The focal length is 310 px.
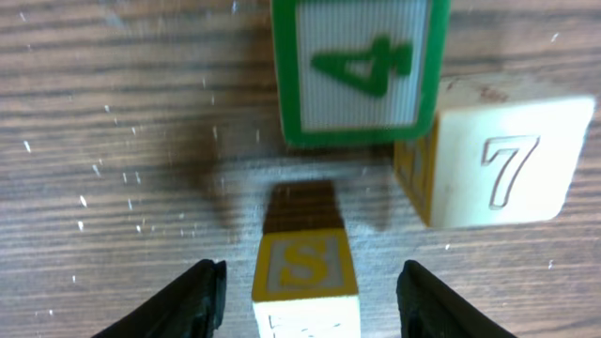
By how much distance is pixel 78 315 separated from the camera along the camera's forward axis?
0.416 ft

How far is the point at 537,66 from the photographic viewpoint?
84 mm

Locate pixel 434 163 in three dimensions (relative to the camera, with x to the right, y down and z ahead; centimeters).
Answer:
(2.8, -0.1, 6.4)

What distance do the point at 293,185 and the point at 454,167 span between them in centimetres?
5.1

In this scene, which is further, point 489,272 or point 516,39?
point 489,272

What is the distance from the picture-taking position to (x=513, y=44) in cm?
8.1

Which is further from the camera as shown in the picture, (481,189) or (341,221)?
(341,221)

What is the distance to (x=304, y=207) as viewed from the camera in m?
0.104

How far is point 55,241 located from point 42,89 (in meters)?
0.057

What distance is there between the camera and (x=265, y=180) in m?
0.099

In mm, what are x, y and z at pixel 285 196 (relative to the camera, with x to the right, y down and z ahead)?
(-5, 9, 102)

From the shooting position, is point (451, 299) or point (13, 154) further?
point (13, 154)

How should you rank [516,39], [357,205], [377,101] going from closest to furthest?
[377,101]
[516,39]
[357,205]

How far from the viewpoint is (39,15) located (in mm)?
78

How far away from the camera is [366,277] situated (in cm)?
11.8

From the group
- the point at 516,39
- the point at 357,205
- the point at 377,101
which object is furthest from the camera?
the point at 357,205

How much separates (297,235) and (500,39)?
0.273ft

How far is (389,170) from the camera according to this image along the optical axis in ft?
0.321

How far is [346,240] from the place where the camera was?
0.101 metres

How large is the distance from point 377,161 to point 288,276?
4.4 centimetres

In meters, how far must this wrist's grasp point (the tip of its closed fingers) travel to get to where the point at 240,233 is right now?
0.027

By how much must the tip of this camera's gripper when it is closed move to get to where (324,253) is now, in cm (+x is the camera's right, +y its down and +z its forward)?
(0.8, -0.7, 0.1)

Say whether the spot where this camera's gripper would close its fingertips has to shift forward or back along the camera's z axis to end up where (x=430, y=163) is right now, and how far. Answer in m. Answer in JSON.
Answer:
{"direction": "back", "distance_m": 0.030}

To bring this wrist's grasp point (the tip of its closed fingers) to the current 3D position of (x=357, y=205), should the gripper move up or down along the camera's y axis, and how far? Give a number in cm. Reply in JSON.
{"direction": "up", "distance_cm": 2.2}

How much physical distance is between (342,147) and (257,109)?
0.092ft

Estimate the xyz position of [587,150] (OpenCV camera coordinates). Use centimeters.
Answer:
(9.0, -0.6, 9.5)

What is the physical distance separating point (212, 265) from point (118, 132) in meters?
0.049
